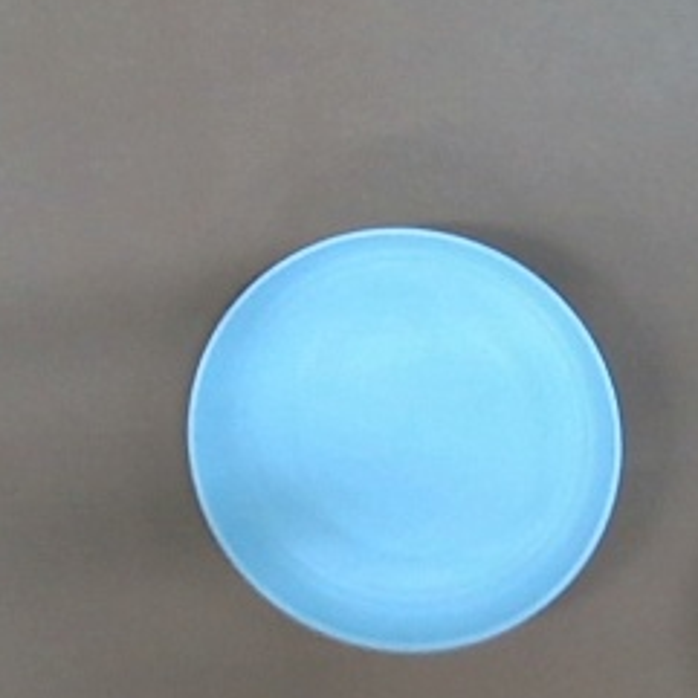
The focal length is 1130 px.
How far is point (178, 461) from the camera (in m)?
0.54
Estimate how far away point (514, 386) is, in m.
0.51
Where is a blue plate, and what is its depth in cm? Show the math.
Position in the image: (404, 415)
Edge pixels: (189, 440), (621, 440)
Apparent size = 621 - 189 = 432 px
Real size ≈ 19.6 cm
Depth = focal length × real size / apparent size = 1130 × 19.6 / 432 = 51.3 cm
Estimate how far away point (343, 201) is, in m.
0.50
